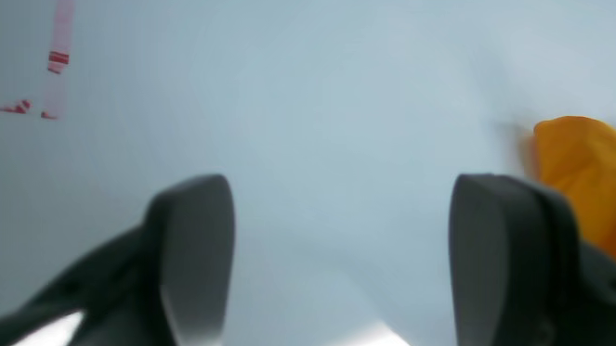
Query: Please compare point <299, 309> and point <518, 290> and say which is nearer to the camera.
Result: point <518, 290>
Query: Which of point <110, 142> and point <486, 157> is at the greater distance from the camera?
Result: point <486, 157>
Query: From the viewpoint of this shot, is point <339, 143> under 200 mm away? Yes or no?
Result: no
